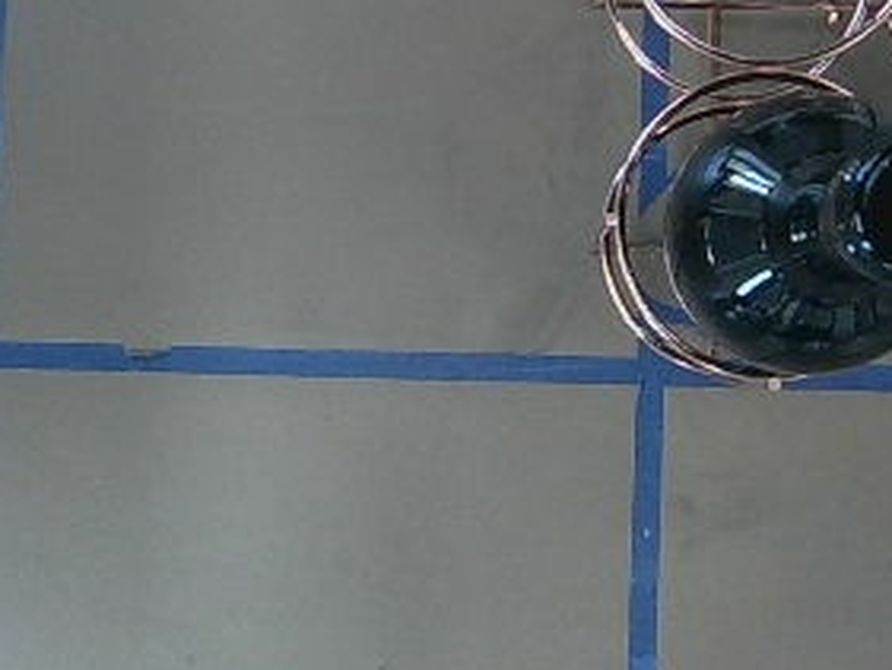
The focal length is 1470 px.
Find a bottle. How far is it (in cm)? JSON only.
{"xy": [820, 227], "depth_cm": 29.5}
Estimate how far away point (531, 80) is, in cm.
53.0
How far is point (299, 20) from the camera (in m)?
0.534
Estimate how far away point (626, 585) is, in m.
0.524
